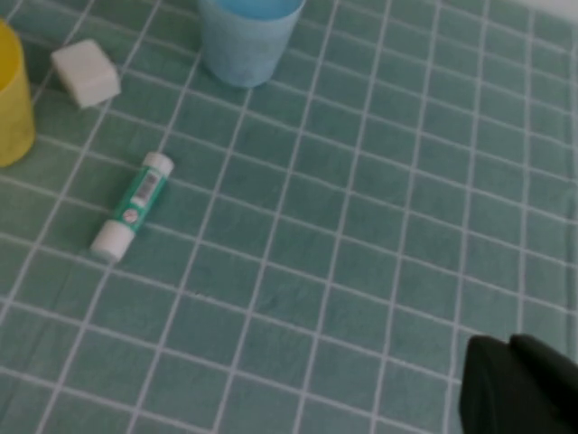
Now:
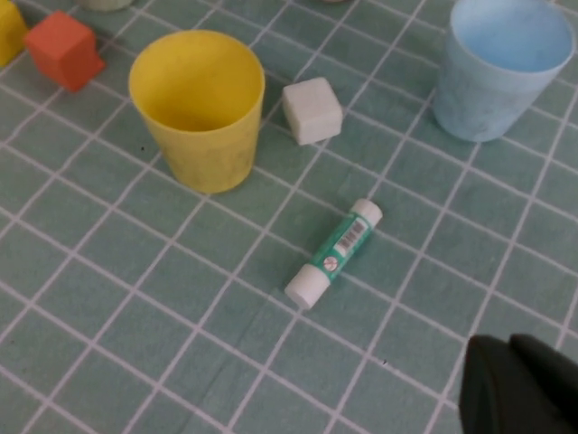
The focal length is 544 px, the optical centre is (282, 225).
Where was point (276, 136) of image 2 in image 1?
[56, 101]
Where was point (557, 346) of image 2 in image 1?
[334, 249]
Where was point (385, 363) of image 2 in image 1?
[197, 294]
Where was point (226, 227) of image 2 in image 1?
[18, 199]
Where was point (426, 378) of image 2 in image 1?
[234, 298]
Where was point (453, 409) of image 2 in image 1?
[261, 319]
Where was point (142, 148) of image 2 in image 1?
out of view
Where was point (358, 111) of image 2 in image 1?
[136, 69]
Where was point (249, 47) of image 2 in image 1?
[9, 17]
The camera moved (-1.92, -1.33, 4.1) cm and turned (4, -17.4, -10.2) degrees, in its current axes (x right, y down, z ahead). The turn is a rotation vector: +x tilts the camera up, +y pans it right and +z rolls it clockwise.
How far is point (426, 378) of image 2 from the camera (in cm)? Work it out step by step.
Match in image 1: (234, 298)
Lens distortion: small
Corrected for the turn = (234, 298) rotated by (-4, 17.4, 10.2) degrees = (385, 344)
Disparity in x = 385 - 426 = -41 px
Pixels from centre = 385 - 282 = 103 px
Depth = (focal length · move right - pixels from centre · move ahead) / disparity = (544 · (-1.92) - 103 · 4.1) / (-41) = (-1044.48 - 422.3) / (-41) = -1466.78 / (-41) = 35.8 cm
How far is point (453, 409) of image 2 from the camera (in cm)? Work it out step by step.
Match in image 1: (261, 319)
Lens distortion: small
Corrected for the turn = (261, 319) rotated by (-4, 17.4, 10.2) degrees = (409, 372)
Disparity in x = 409 - 453 = -44 px
Pixels from centre = 409 - 282 = 127 px
Depth = (focal length · move right - pixels from centre · move ahead) / disparity = (544 · (-1.92) - 127 · 4.1) / (-44) = (-1044.48 - 520.7) / (-44) = -1565.18 / (-44) = 35.6 cm
